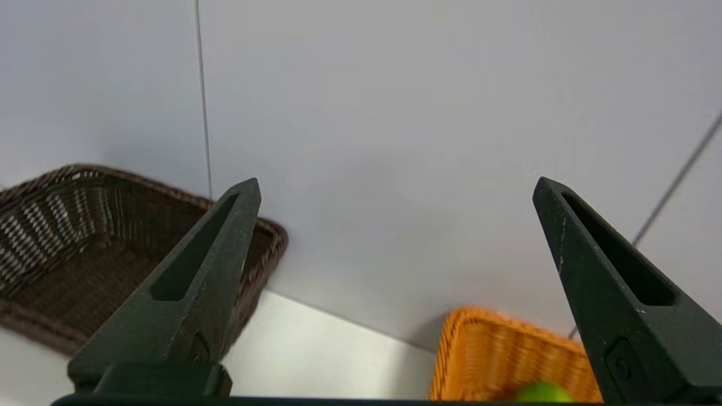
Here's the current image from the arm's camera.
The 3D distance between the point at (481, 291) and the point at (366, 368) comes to 15 cm.
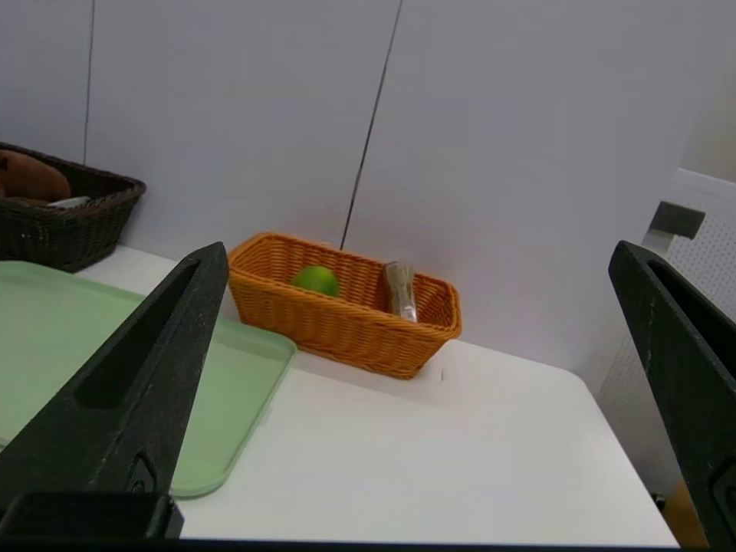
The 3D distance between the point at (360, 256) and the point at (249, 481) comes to 39 cm.
